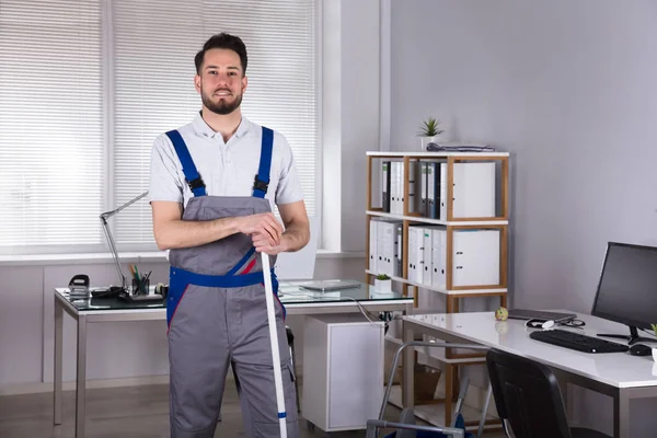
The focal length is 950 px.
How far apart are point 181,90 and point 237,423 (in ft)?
8.04

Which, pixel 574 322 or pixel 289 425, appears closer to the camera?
pixel 289 425

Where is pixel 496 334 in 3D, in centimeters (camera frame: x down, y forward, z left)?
(46, 380, -67)

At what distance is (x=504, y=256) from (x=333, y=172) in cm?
205

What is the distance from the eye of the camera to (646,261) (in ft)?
11.9

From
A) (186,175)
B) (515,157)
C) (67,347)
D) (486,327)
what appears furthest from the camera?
(67,347)

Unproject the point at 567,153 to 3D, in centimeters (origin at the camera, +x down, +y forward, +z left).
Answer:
(-32, 463, -116)

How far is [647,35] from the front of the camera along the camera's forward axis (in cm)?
407

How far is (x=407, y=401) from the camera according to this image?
4504 mm

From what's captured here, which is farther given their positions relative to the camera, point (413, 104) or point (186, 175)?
point (413, 104)

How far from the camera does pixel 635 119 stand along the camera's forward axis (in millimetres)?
4148

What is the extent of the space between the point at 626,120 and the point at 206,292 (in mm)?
2275

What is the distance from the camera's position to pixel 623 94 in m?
4.22

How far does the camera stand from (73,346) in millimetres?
6027

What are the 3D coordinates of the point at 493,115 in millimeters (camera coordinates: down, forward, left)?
(-573, 5289, -913)

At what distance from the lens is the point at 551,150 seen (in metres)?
4.77

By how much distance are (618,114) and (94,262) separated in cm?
337

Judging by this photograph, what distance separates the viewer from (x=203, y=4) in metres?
6.62

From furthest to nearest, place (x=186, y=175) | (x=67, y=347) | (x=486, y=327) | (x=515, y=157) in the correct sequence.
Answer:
1. (x=67, y=347)
2. (x=515, y=157)
3. (x=486, y=327)
4. (x=186, y=175)

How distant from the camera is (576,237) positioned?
457 cm

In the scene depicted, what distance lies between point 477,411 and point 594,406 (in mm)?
1081

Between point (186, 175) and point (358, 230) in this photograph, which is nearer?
point (186, 175)

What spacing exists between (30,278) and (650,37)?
3.91m
